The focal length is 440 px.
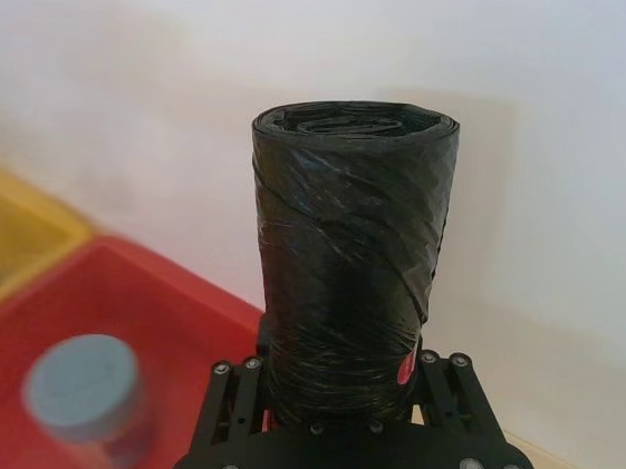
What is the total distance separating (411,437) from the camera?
110 mm

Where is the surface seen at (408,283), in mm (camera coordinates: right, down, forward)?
(22, 11, 100)

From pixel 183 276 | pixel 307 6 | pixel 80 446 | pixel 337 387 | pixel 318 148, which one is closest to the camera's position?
pixel 318 148

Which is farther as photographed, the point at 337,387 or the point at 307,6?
the point at 307,6

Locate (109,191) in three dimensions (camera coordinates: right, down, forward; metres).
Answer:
(-0.130, -0.028, 0.280)

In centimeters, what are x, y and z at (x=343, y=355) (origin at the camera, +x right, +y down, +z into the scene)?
(0.7, 2.9, 10.5)

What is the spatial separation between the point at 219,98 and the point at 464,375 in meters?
0.150

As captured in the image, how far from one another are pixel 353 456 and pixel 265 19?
0.148 metres

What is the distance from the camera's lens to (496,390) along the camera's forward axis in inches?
8.15

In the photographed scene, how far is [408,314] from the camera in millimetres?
107

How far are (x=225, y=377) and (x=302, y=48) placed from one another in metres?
0.119

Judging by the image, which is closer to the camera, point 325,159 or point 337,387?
point 325,159

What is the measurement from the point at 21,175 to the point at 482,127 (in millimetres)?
330

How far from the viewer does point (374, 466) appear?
100 mm

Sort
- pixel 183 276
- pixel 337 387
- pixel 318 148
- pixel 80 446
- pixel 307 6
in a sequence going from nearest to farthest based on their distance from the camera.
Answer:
pixel 318 148 → pixel 337 387 → pixel 307 6 → pixel 80 446 → pixel 183 276

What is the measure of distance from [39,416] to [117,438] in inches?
1.74

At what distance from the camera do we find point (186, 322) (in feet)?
0.948

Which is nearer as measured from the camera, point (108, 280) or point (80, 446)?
point (80, 446)

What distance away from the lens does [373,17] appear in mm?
143

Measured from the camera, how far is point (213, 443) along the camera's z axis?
0.380ft

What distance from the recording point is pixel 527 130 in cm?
13.8

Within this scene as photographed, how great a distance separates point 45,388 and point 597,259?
236 mm

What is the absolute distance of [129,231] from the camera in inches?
11.72
